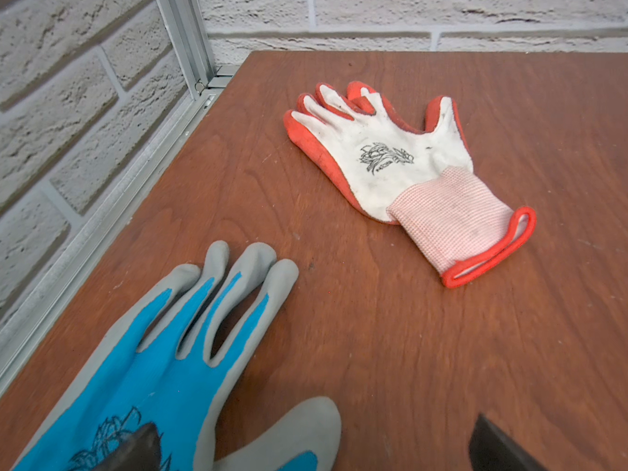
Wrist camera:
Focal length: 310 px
gripper to the blue glove at (147, 376): go left or go right? Answer: Left
tcp to the blue glove at (147, 376) along the approach axis, how far Answer: 4.8cm
